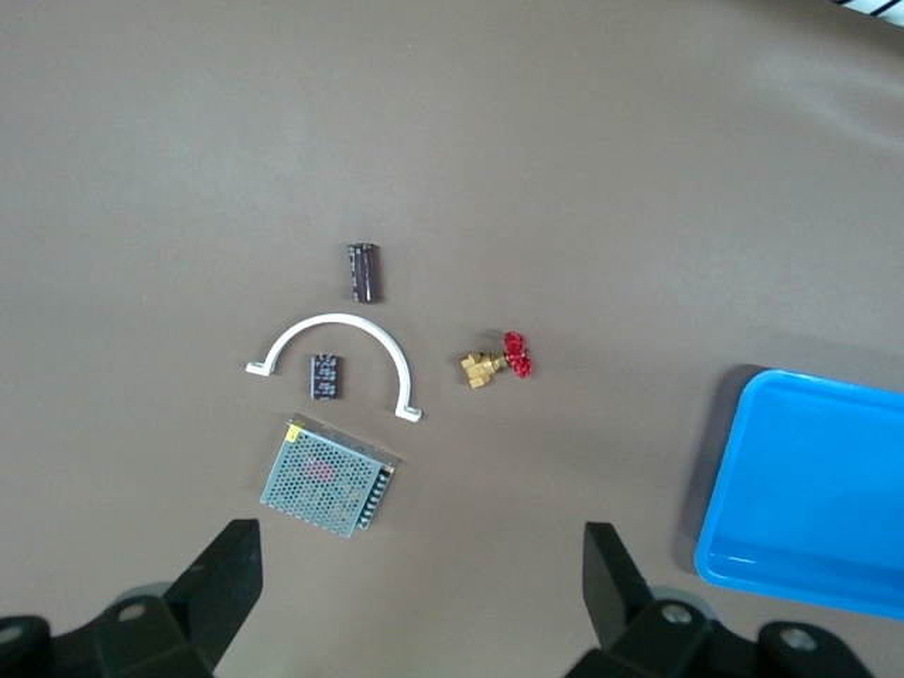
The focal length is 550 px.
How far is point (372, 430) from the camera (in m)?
0.637
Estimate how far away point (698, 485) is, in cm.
65.0
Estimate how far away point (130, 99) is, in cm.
58.1
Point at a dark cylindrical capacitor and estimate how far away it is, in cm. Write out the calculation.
Pixel: (362, 253)
Edge pixels: (362, 243), (364, 302)
Apparent size = sqrt((364 - 362)^2 + (302 - 243)^2) = 59 px
Real size ≈ 6.3 cm
Distance = focal length * real size / apparent size = 550 * 6.3 / 59 = 58.7 cm
